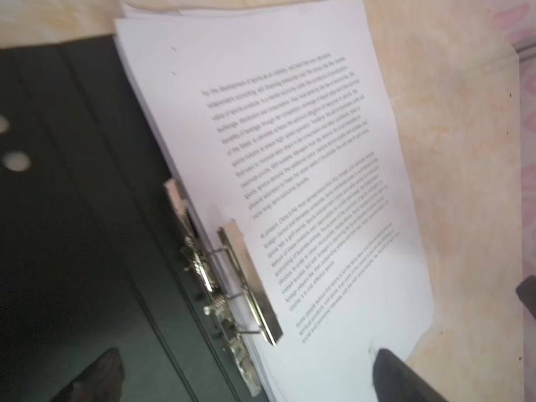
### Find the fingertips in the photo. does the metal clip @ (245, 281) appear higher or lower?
higher

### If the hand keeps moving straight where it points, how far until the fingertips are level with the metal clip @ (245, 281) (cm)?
roughly 4.9 cm

